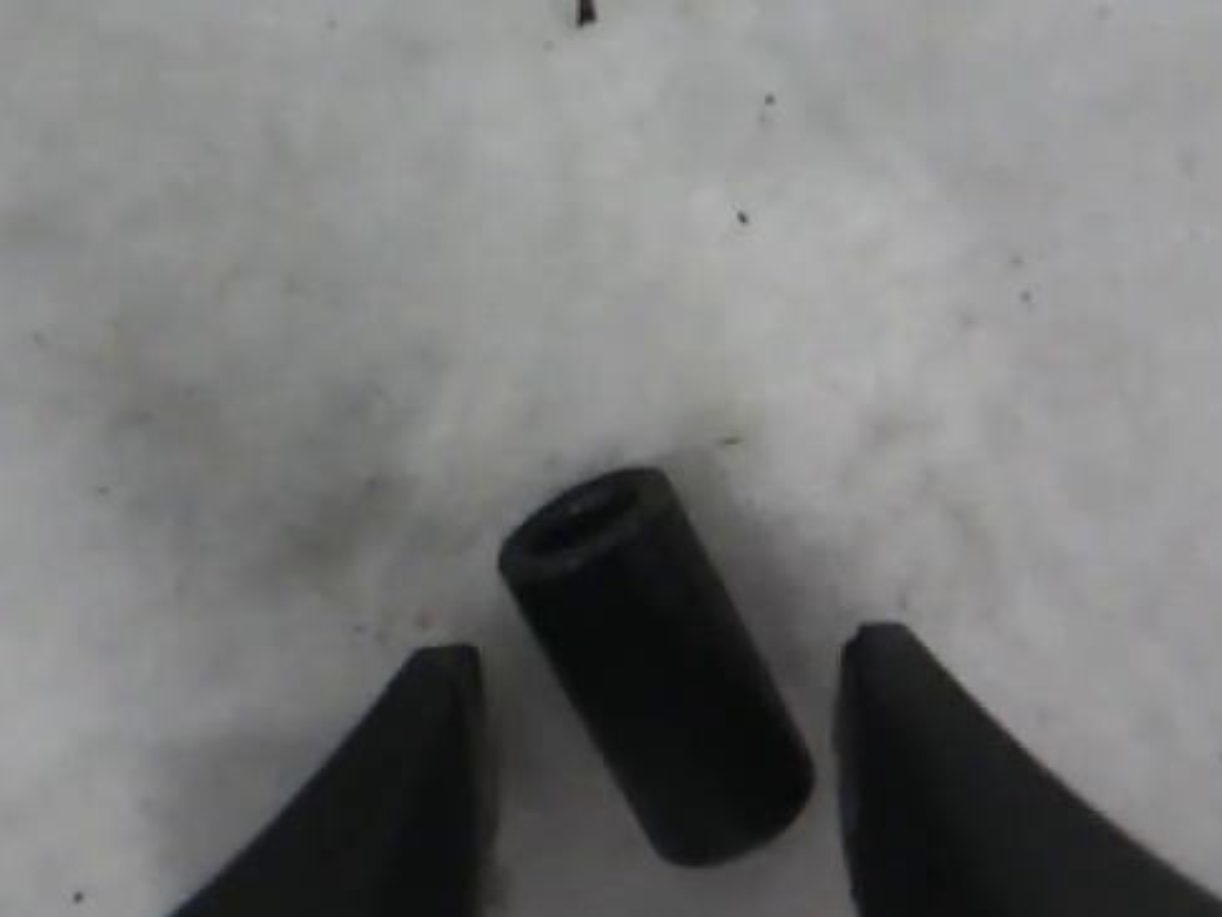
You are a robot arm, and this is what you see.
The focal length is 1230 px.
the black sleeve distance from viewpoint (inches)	4
